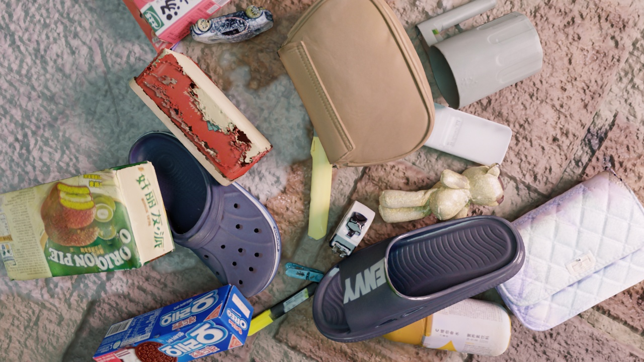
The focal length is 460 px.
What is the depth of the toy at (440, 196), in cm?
58.4
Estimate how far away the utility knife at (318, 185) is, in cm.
60.7
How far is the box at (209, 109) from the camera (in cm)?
56.5
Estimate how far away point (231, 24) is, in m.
0.557
